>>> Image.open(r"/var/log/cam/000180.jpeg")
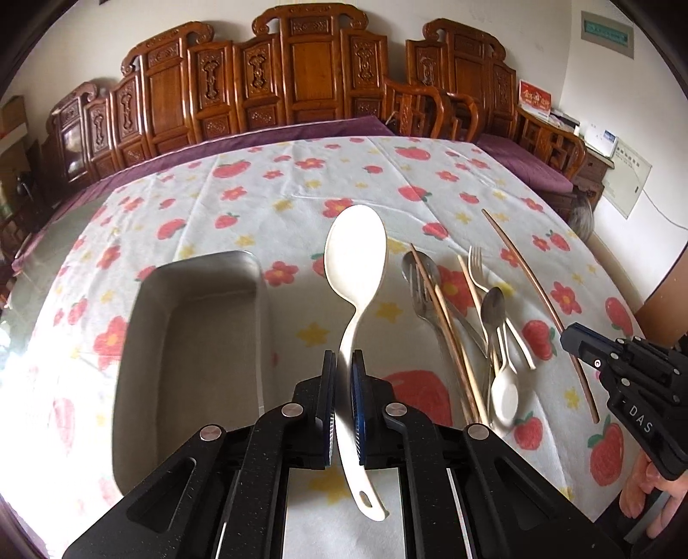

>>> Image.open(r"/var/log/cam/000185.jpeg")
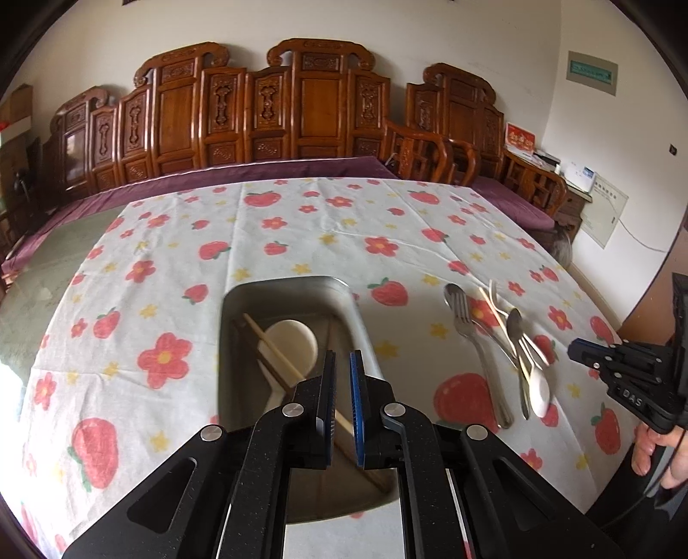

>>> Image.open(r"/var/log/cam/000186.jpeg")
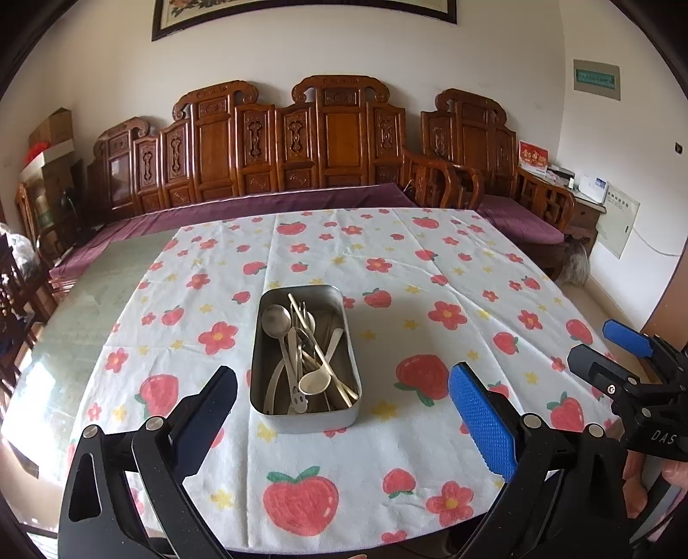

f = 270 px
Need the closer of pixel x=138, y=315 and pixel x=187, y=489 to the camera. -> pixel x=187, y=489
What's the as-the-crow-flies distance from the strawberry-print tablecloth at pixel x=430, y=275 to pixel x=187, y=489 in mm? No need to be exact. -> 542 mm
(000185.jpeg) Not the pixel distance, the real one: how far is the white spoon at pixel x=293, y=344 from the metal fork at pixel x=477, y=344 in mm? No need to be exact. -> 211 mm
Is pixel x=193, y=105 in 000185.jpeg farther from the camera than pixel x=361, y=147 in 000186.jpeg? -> no
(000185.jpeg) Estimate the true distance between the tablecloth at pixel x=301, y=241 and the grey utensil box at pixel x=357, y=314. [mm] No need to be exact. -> 212 mm
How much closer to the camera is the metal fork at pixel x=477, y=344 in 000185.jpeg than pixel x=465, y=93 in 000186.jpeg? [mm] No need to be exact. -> 828 mm
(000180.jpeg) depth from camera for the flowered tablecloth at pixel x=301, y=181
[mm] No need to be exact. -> 403 mm
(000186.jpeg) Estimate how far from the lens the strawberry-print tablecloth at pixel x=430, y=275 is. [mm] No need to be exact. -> 518 mm
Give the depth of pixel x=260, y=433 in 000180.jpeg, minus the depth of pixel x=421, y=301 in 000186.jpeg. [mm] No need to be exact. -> -391 mm
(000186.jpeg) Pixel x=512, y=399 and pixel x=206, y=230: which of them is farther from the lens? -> pixel x=206, y=230
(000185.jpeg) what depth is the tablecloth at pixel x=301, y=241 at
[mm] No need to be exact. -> 400 mm
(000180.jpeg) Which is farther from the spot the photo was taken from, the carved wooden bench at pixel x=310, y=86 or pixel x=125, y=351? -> the carved wooden bench at pixel x=310, y=86
